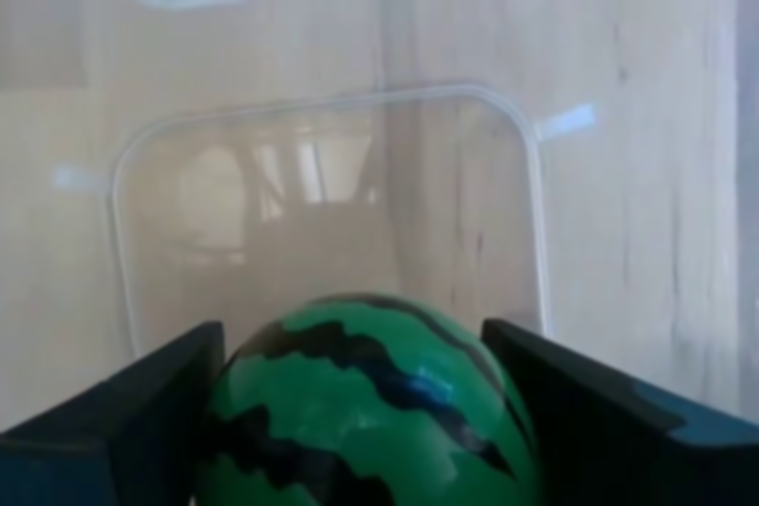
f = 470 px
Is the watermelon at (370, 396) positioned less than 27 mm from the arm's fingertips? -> no
